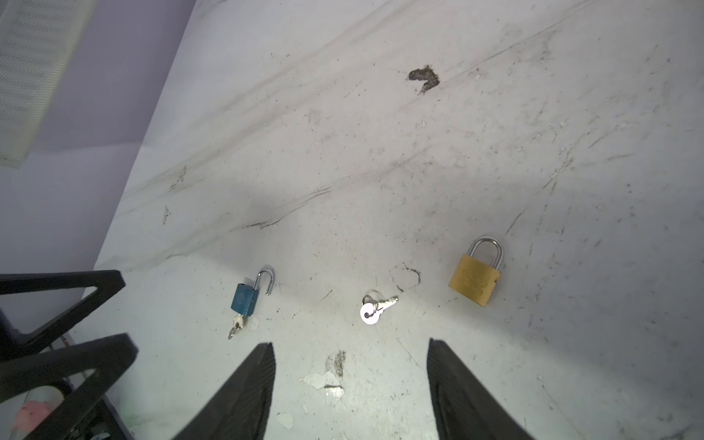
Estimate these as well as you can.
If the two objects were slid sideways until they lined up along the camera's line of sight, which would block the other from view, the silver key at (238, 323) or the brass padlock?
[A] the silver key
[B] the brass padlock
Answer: [B] the brass padlock
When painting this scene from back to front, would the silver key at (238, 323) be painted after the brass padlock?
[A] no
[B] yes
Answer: [A] no
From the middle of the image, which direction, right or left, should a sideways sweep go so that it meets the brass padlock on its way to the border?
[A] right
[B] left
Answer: [A] right
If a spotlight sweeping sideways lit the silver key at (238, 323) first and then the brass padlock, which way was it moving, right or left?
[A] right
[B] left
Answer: [A] right
